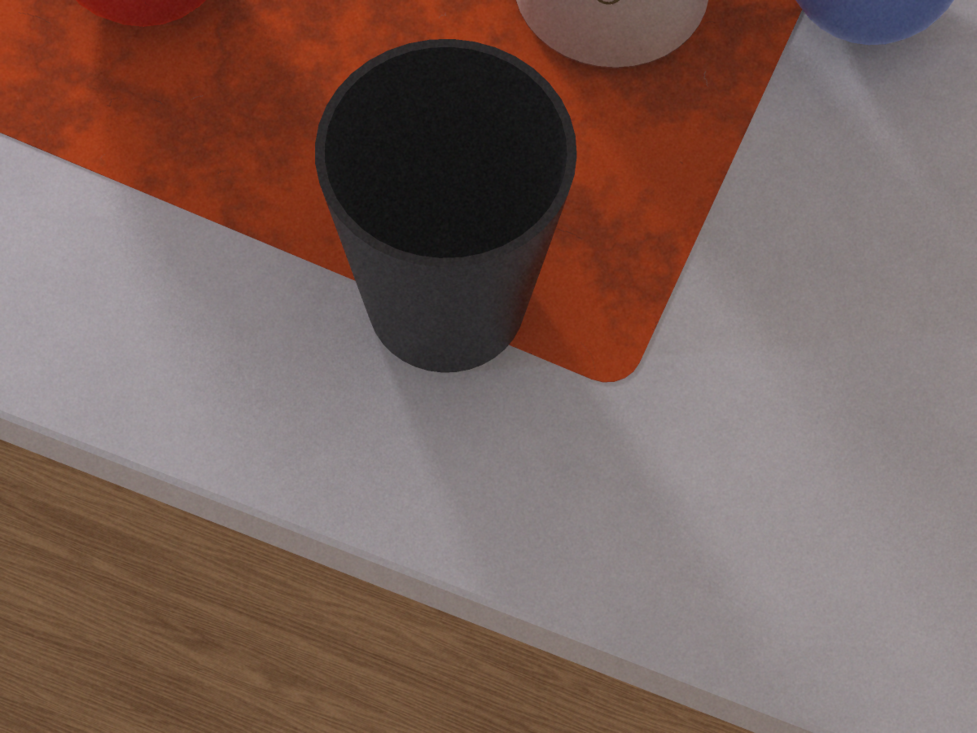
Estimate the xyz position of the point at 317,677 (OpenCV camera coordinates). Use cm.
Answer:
(-13.8, 25.1, 159.8)

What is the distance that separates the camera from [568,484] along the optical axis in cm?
67.3

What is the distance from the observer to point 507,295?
2.065 feet

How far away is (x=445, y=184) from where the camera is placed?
68.1 centimetres

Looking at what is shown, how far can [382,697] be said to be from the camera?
62.70 inches

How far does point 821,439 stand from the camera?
2.235 ft

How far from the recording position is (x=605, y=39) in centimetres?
71.8

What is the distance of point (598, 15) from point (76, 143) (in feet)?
0.640

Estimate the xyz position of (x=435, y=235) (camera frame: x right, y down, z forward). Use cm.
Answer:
(-1.9, -4.7, 70.5)

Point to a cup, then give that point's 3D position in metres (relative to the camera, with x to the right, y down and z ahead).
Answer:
(445, 191), at (-0.015, -0.060, 0.685)

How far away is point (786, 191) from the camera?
0.720 meters

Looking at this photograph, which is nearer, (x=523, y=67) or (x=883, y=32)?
(x=523, y=67)

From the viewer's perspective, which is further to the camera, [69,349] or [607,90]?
[607,90]

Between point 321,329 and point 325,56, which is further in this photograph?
point 325,56

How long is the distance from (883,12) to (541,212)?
15.3 centimetres

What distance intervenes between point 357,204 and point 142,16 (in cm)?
12.4

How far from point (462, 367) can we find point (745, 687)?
145 mm

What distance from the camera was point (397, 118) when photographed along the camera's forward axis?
643 mm
